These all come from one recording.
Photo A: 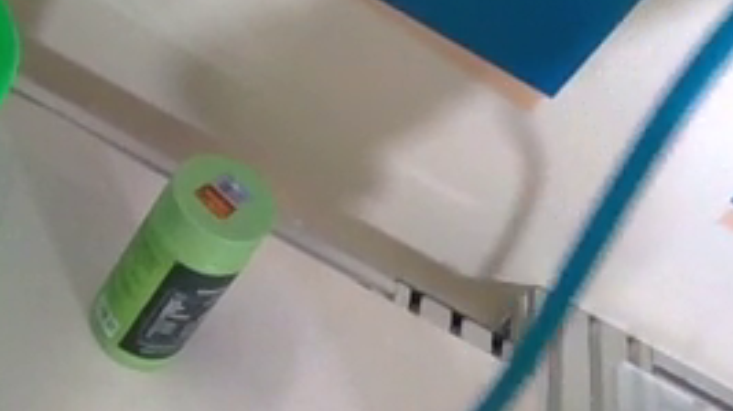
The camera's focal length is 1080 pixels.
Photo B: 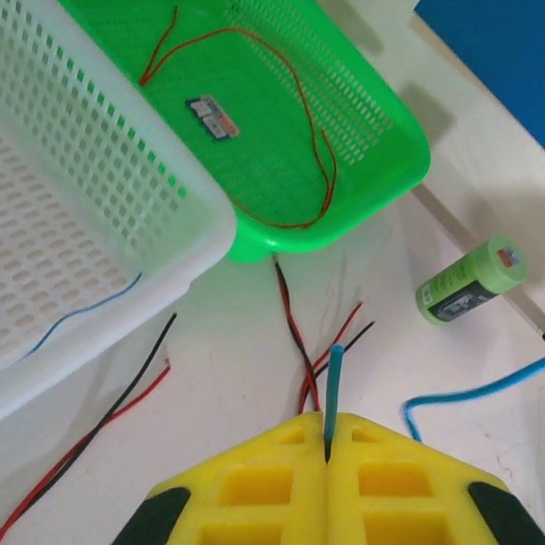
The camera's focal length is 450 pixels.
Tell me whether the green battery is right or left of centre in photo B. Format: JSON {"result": "right"}
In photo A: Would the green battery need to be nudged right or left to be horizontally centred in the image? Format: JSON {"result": "right"}
